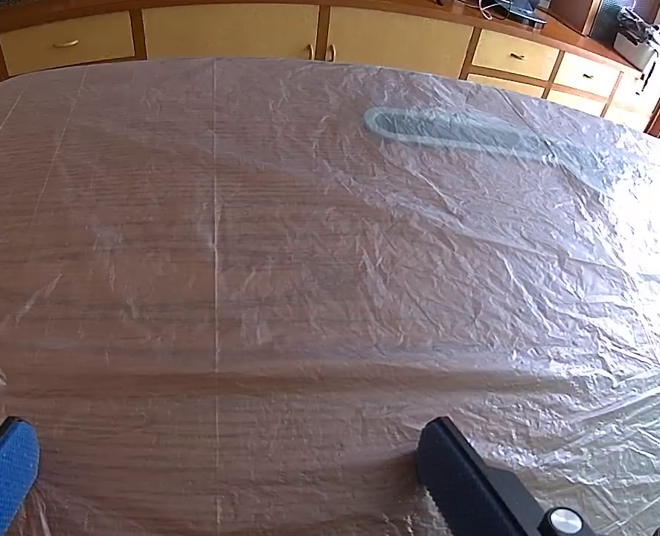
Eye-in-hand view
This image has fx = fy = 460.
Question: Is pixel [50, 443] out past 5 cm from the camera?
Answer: yes

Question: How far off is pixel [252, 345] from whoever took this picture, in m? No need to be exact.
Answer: Roughly 0.13 m.

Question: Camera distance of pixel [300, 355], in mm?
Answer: 128 mm from the camera.

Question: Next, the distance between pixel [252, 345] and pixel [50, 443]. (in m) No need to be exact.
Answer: It comes to 0.06 m.

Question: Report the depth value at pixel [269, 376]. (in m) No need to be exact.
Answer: It's roughly 0.12 m from the lens.

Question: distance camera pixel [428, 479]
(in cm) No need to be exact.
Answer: It's 11 cm away.

